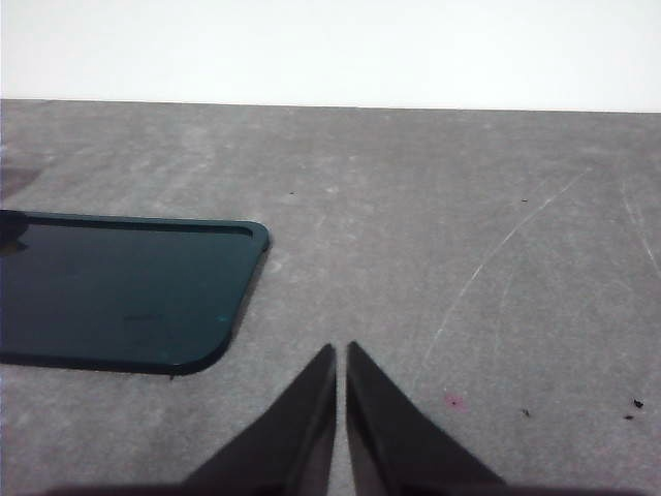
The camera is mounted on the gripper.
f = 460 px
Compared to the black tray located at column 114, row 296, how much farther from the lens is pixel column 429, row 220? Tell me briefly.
Roughly 9.1 centimeters farther from the camera.
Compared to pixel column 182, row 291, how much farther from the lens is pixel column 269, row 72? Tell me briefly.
Roughly 35.1 centimeters farther from the camera.
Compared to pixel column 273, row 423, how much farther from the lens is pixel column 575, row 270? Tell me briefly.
Roughly 26.8 centimeters farther from the camera.
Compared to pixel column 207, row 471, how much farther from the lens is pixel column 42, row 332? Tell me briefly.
Roughly 22.2 centimeters farther from the camera.
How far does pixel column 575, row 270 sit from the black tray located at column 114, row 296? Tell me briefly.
Around 33.4 centimeters.
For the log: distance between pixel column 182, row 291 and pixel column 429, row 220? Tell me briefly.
About 21.6 centimeters apart.
